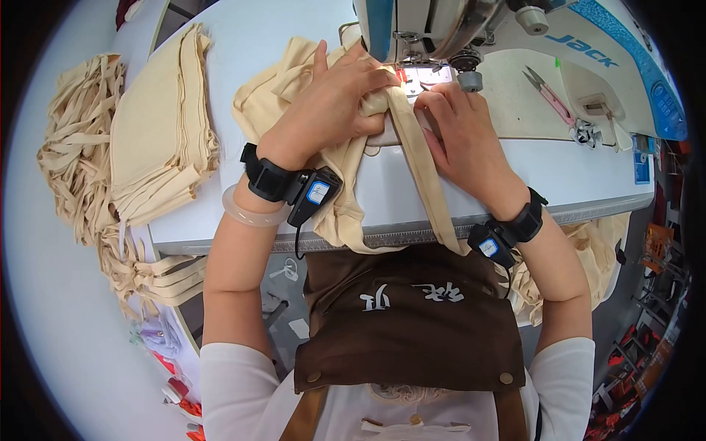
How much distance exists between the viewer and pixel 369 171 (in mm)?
260

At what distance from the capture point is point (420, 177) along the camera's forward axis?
0.767 feet

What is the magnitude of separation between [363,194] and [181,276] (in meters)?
0.466

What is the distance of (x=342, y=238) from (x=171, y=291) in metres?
0.452

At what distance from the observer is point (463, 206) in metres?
0.247

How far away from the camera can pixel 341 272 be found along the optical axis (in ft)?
1.388

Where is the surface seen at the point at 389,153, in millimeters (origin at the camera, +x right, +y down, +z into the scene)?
(43, -74, 252)

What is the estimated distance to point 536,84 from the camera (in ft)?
0.619

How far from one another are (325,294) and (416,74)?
1.314ft

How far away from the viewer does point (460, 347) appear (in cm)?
16.5

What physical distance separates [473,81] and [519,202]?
0.144 meters

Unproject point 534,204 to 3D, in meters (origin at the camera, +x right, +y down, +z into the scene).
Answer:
(0.198, -0.014, 0.187)

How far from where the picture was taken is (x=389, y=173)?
25.5 cm

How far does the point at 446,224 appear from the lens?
0.826 ft

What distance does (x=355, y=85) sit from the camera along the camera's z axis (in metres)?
0.177

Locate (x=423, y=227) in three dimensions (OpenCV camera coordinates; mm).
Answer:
(88, 13, 270)

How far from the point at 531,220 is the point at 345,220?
0.215 m

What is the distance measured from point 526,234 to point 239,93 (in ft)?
1.253
